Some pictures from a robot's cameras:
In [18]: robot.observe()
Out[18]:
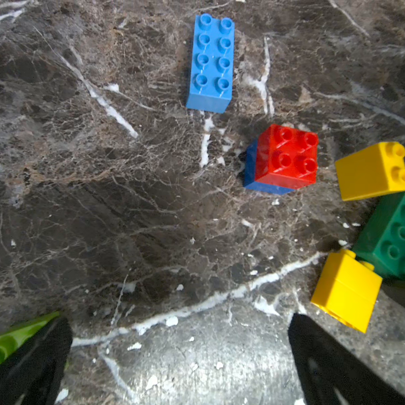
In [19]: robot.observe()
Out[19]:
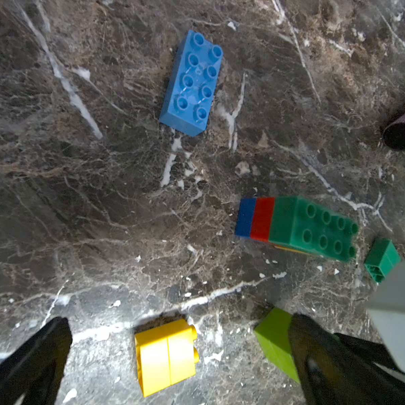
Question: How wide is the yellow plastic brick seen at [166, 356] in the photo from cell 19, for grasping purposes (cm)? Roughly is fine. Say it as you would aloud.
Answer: four centimetres

